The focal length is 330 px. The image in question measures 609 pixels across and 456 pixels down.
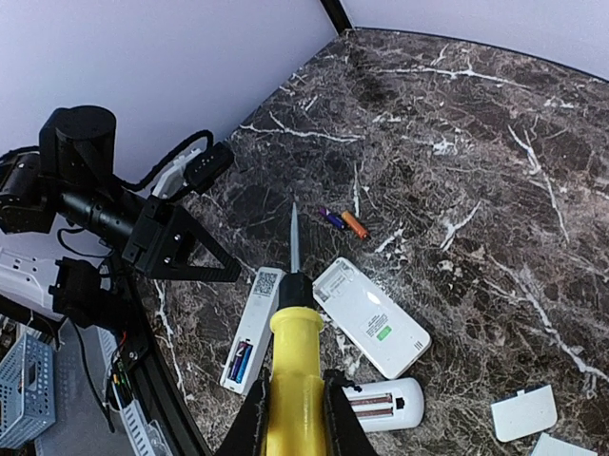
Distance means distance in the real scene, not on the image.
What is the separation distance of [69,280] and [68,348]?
298mm

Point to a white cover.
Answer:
[563,446]

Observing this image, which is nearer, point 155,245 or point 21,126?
point 155,245

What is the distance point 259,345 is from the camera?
33.4 centimetres

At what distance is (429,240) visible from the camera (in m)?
0.322

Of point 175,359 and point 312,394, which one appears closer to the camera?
point 312,394

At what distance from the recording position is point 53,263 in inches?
15.19

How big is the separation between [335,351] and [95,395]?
43.6cm

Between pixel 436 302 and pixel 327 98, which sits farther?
pixel 327 98

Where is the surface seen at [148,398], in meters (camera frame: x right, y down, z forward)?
(-0.207, 0.241, 0.387)

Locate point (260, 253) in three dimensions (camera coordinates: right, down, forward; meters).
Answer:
(-0.046, 0.032, 0.428)

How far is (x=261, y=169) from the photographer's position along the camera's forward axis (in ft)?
1.698

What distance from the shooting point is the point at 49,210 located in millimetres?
256

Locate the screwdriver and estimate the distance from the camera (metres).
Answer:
(293, 370), 0.090 metres

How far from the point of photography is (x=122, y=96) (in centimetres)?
51.4

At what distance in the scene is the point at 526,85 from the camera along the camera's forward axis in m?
0.348

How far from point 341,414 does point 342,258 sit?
28.2 cm

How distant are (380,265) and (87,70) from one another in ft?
1.880

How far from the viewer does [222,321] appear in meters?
0.399
